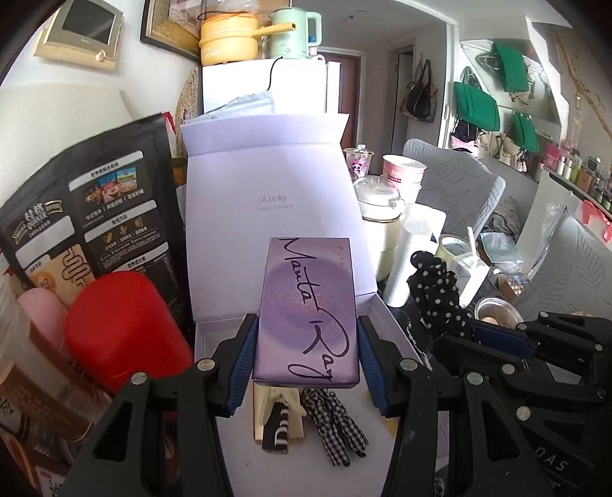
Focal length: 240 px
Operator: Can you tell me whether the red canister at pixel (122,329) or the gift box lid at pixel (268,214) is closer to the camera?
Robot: red canister
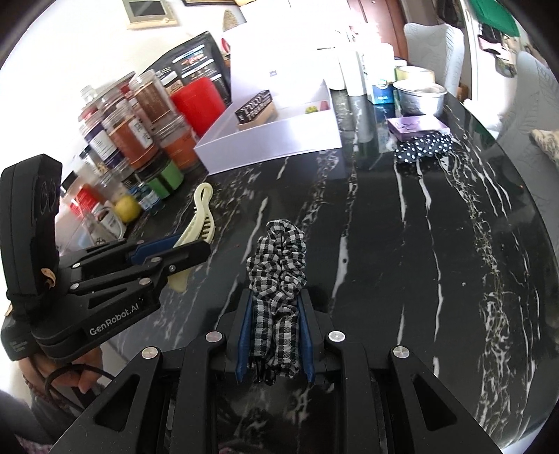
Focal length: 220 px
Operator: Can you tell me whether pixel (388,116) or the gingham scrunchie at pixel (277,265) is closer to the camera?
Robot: gingham scrunchie at pixel (277,265)
